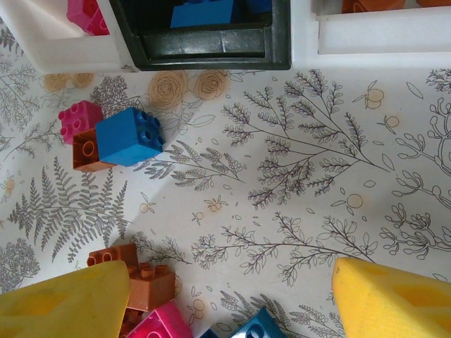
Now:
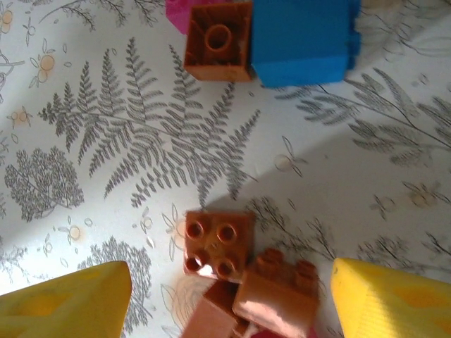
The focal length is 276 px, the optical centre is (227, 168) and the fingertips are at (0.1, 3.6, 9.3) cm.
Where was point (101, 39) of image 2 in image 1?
[39, 162]
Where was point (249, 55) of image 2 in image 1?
[98, 155]
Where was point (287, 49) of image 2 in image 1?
[113, 148]
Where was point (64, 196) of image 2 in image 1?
[28, 270]
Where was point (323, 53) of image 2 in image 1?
[128, 145]
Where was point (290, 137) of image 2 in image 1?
[144, 191]
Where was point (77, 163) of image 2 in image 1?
[34, 244]
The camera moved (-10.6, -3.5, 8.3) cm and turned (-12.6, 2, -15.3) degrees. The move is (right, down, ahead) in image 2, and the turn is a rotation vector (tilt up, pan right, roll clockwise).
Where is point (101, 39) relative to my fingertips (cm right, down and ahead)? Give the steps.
Match in image 1: (39, 162)
Lens distortion: small
Without the rotation = (39, 162) rotated by (12.6, -2, 15.3) degrees = (32, 44)
Disparity in x = 32 - 101 = -69 px
Pixels from centre = 32 - 227 = -195 px
Depth = (focal length · move right - pixels from centre · move ahead) / disparity = (276 · (-10.6) - (-195) · 8.3) / (-69) = (-2925.6 - (-1618.5)) / (-69) = -1307.1 / (-69) = 18.9 cm
Right of the camera ≈ -8.8 cm
Down from the camera ≈ -9.0 cm
From the fingertips = (right, down, depth) - fingertips = (-8.8, -9.0, 18.9) - (0.1, 3.6, 9.3) = (-8.9, -12.6, 9.6) cm
If I closed now, would that point be between the fingertips? no
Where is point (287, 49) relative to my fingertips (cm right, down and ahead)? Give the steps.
Match in image 1: (113, 148)
Lens distortion: small
Without the rotation = (113, 148) rotated by (12.6, -2, 15.3) degrees = (113, 51)
Disparity in x = 113 - 287 = -174 px
Pixels from centre = 113 - 227 = -114 px
Depth = (focal length · move right - pixels from centre · move ahead) / disparity = (276 · (-10.6) - (-114) · 8.3) / (-174) = (-2925.6 - (-946.2)) / (-174) = -1979.4 / (-174) = 11.4 cm
Right of the camera = (x - centre x) · depth / focal length = (287 - 227) · 11.4 / 276 = 2.5 cm
Down from the camera = (y - centre y) · depth / focal length = (49 - 168) · 11.4 / 276 = -4.9 cm
From the fingertips = (right, down, depth) - fingertips = (2.5, -4.9, 11.4) - (0.1, 3.6, 9.3) = (2.4, -8.5, 2.1) cm
If I closed now, would that point be between the fingertips? no
